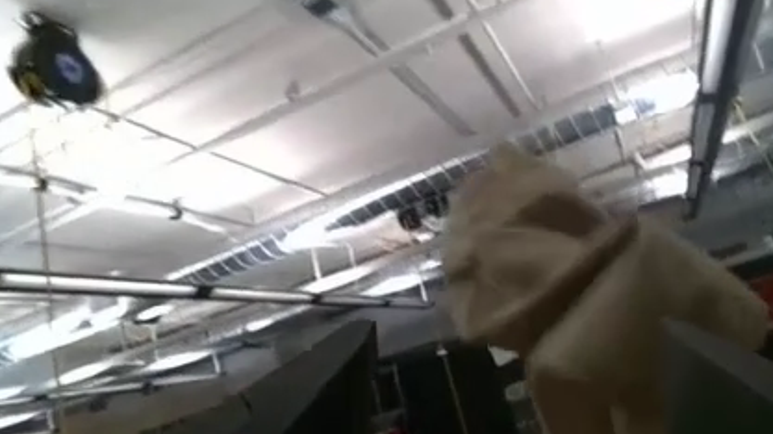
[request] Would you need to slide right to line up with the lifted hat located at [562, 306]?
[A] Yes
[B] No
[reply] A
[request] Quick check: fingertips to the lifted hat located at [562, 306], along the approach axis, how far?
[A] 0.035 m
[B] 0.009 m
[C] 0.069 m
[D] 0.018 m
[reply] C
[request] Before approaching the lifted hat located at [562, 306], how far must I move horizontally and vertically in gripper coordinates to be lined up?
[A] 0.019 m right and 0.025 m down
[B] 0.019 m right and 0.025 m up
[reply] A
